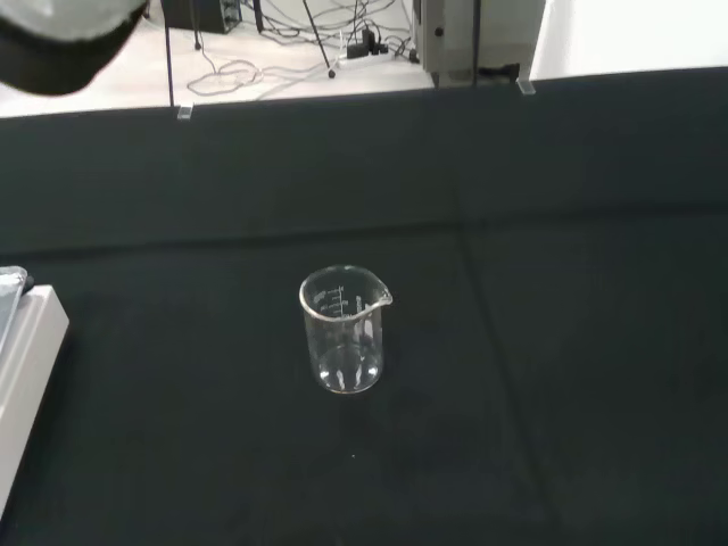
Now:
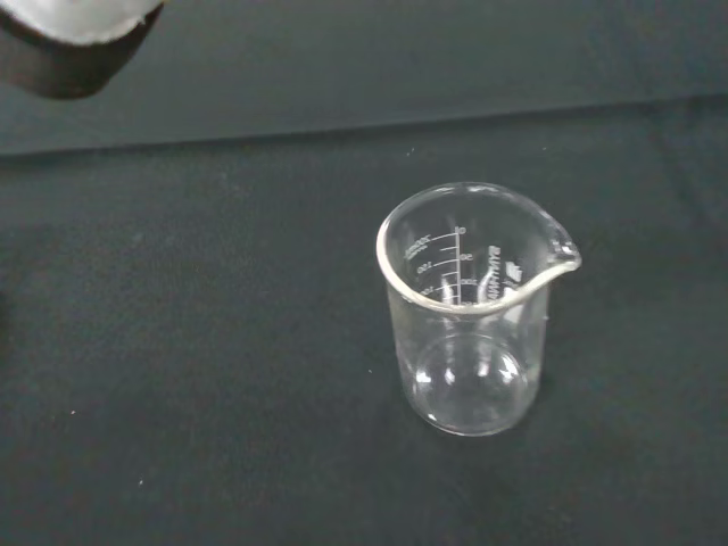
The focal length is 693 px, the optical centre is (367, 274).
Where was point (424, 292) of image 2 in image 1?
[324, 321]
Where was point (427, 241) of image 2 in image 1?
[324, 293]
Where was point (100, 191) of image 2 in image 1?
[128, 271]
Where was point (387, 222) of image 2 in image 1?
[304, 283]
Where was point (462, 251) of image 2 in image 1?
[343, 299]
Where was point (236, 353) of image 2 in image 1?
[220, 359]
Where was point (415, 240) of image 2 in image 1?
[318, 293]
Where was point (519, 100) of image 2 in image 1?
[385, 218]
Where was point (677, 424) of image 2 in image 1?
[450, 385]
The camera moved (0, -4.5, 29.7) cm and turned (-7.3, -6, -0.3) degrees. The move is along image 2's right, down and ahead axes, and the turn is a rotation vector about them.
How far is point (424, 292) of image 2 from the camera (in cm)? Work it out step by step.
Match in image 1: (324, 321)
Lens distortion: small
With the camera's turn undone = (324, 321) rotated by (7.3, 6, 0.3) degrees = (397, 232)
Parallax in y = 232 - 292 = -60 px
Pixels from centre = 232 - 274 = -42 px
Depth = (focal length * move down - pixels from centre * move ahead) / parallax = (693 * (-4.5) - (-42) * 29.7) / (-60) = (-3118.5 - (-1247.4)) / (-60) = -1871.1 / (-60) = 31.2 cm
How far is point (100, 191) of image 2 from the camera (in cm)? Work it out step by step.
Match in image 1: (128, 271)
Lens distortion: small
With the camera's turn undone = (128, 271) rotated by (7.3, 6, 0.3) degrees = (205, 182)
Parallax in x = 205 - 100 = 105 px
Pixels from centre = 205 - 367 = -162 px
Depth = (focal length * move right - pixels from centre * move ahead) / parallax = (693 * 0 - (-162) * 29.7) / 105 = (0 - (-4811.4)) / 105 = 4811.4 / 105 = 45.8 cm
